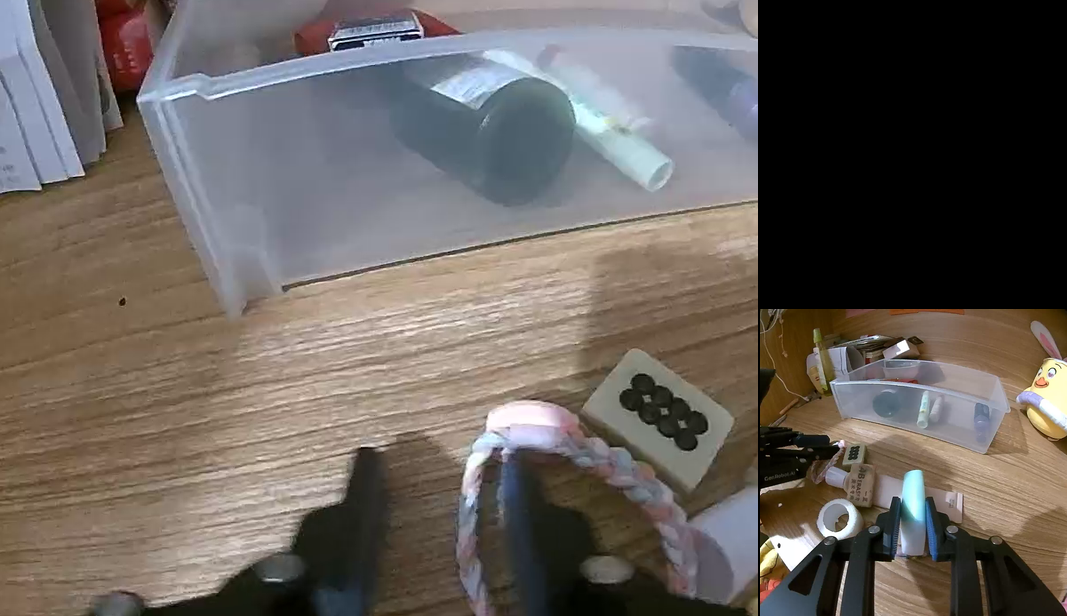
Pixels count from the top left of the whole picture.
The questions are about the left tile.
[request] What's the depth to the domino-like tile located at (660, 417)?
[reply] The domino-like tile located at (660, 417) sits about 11.3 cm away.
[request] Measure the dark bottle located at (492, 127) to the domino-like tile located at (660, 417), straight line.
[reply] Estimated: 8.4 cm.
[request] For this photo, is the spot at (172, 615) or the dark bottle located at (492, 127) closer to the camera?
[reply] That's the spot at (172, 615).
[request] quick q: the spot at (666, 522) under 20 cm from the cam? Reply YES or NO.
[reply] YES
